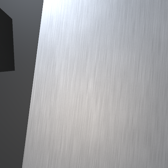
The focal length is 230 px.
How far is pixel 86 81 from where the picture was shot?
7.38 inches

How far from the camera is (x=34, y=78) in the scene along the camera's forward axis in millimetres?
192

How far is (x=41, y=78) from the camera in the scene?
0.191 metres

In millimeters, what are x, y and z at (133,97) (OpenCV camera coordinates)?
(39, 10, 182)

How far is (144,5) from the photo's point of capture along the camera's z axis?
18.9 cm

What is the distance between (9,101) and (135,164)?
0.366 ft

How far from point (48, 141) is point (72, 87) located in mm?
47

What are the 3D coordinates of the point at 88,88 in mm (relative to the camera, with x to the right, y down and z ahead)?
(3, 4, 187)

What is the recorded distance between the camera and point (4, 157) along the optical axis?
0.188 m

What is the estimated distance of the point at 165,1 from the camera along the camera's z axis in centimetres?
18.7

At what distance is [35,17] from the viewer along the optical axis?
19.6cm

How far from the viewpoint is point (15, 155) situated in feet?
0.613

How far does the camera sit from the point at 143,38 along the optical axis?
18.6cm

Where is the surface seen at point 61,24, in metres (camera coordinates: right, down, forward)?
(-0.019, -0.049, 0.194)
